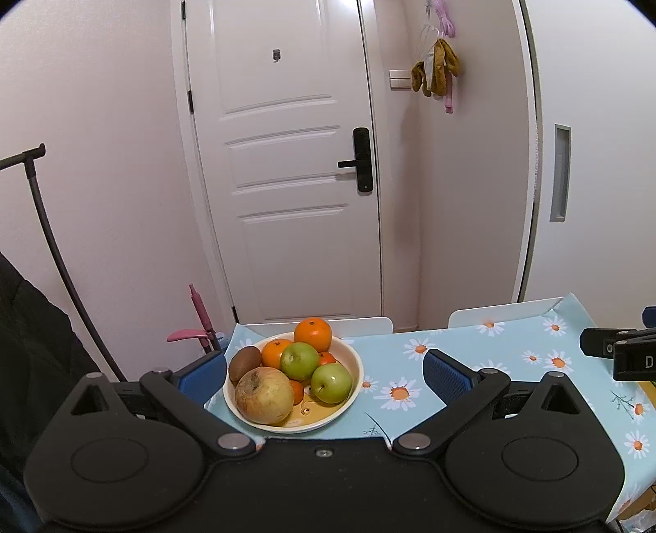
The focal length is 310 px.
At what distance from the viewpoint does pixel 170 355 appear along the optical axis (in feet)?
3.367

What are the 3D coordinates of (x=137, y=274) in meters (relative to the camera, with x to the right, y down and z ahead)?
(-0.612, -0.029, 0.864)

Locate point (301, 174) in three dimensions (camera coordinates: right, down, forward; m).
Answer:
(-0.101, -0.460, 1.236)

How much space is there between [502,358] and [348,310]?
3.697 feet

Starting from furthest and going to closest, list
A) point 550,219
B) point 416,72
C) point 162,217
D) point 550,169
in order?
point 162,217 > point 416,72 > point 550,219 > point 550,169

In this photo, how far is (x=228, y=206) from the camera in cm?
130.4

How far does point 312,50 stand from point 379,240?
0.898 m

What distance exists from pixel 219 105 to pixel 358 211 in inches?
30.38

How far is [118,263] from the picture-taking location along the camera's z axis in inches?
30.16

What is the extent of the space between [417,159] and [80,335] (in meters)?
1.344

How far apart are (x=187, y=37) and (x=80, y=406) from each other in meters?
1.525

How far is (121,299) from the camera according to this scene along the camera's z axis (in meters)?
0.776

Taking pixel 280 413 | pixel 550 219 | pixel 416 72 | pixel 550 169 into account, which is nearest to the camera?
pixel 280 413

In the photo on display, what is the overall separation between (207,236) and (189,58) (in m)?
0.866

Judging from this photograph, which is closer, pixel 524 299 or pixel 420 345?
pixel 420 345

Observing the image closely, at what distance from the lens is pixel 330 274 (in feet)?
4.751

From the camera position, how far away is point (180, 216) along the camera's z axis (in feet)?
3.805

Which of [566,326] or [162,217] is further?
[162,217]

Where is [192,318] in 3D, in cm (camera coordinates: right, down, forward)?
(-57.1, 15.1, 123.3)

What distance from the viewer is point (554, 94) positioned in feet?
1.204

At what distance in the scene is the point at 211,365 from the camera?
12.7 cm

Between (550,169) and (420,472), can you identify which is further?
(550,169)

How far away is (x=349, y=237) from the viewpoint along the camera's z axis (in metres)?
1.358
